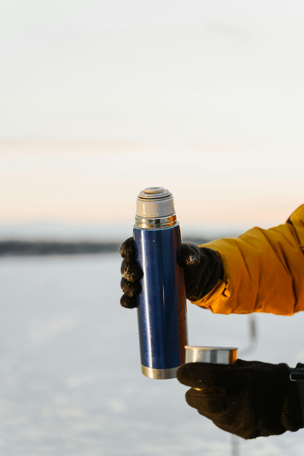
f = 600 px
The distance between the camera and the metal rim of thermos at pixel (156, 222) comes out to 84.4 centimeters.
distance from the blue thermos flask at pixel (160, 285) to the metal rim of thermos at pixel (156, 222) is roughly 9.5 centimeters
From where the picture was taken, the stainless steel cup at pixel (211, 355) is about 80.7 centimeters away.
From the lens, point (151, 341) is about 88.5 centimeters away.
The actual distance between the black knitted glove at pixel (191, 264) and the stainless steel cup at pixel (211, 355) is close to 13.9 centimeters.
